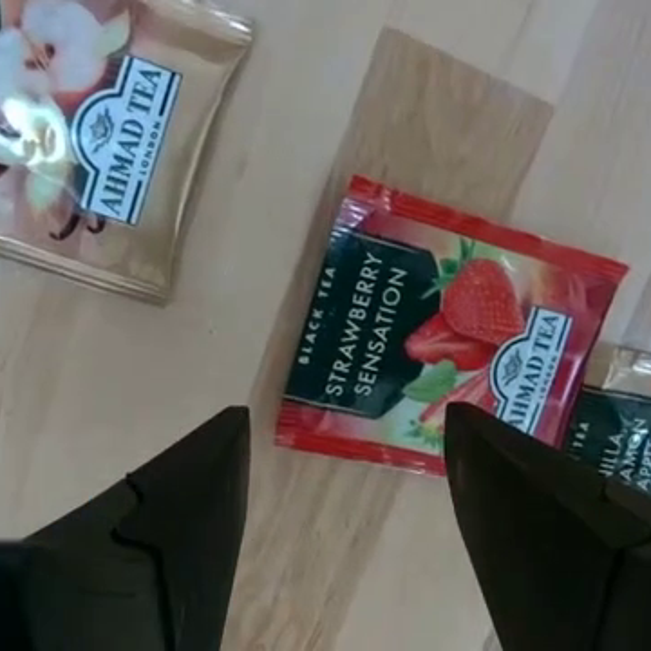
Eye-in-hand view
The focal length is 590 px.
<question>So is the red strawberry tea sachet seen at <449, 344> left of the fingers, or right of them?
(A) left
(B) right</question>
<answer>B</answer>
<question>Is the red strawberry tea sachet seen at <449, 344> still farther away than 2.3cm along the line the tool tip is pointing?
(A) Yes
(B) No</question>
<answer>A</answer>
